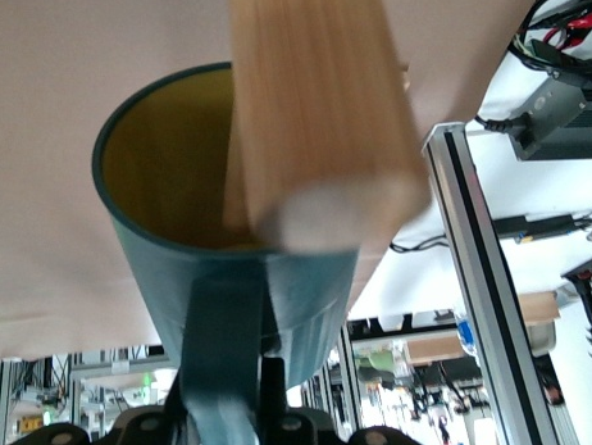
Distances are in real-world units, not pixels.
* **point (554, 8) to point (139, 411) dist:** 499 mm
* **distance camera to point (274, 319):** 135 mm
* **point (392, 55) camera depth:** 107 mm
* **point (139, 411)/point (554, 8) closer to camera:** Point (139, 411)
